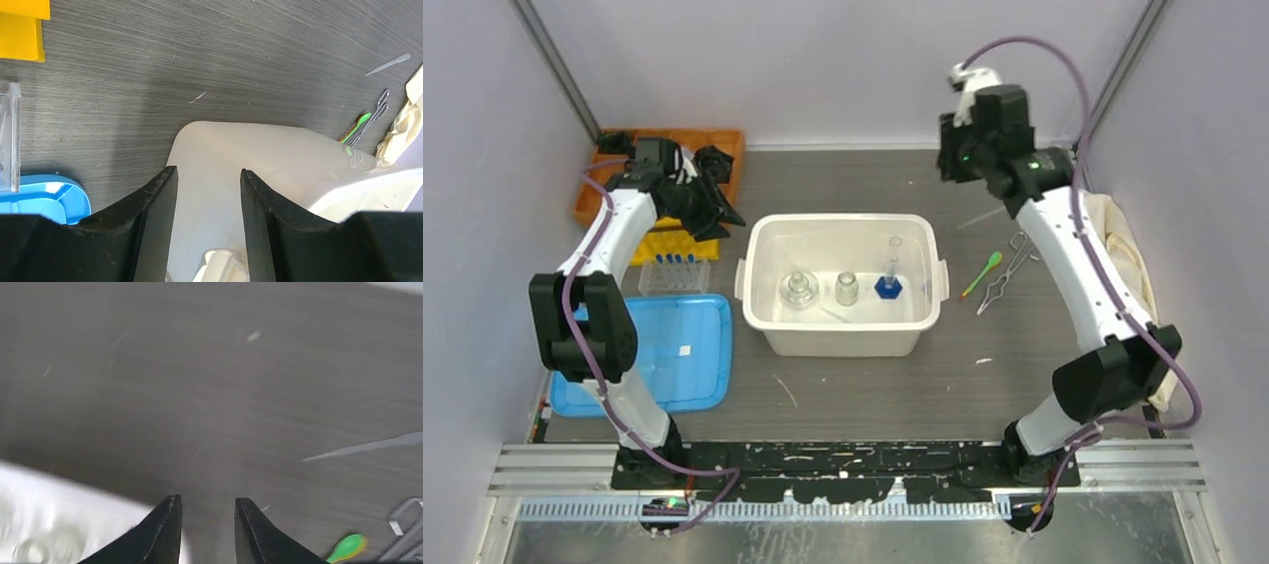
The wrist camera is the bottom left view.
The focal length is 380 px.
| finger-to-spoon at pixel (346, 547) gap | 32.6 centimetres |
